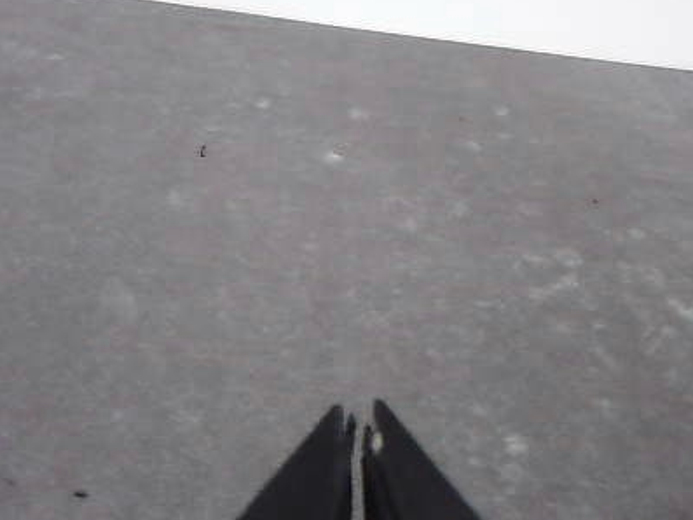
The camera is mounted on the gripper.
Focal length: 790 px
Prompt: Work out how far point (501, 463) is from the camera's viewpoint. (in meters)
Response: 0.288 m.

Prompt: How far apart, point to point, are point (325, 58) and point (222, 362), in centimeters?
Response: 37.5 cm.

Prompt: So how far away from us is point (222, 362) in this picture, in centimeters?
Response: 31.3 cm.

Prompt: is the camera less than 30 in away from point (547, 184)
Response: Yes.

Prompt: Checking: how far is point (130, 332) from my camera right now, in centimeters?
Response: 32.0 cm.

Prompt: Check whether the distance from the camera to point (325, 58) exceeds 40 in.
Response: No.

